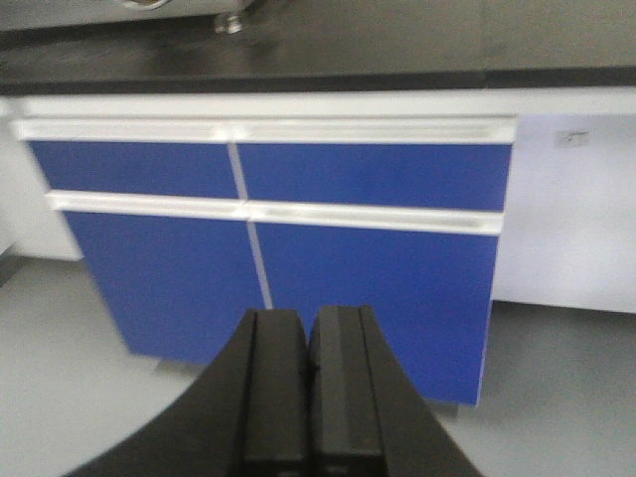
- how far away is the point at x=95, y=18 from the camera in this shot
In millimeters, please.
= 855
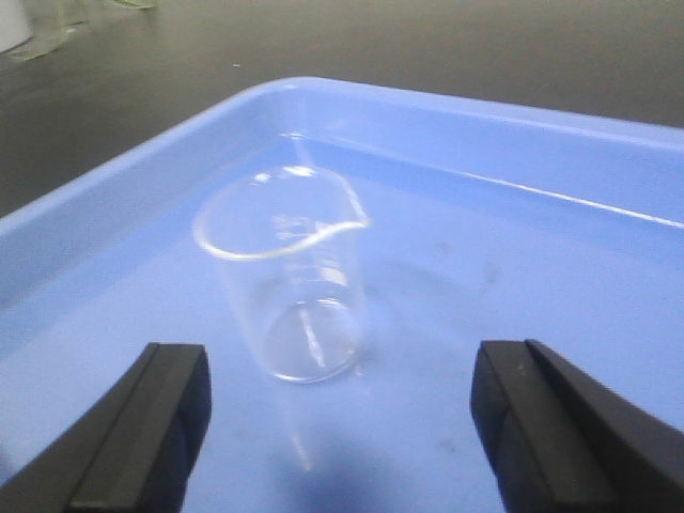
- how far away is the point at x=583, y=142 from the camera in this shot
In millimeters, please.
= 222
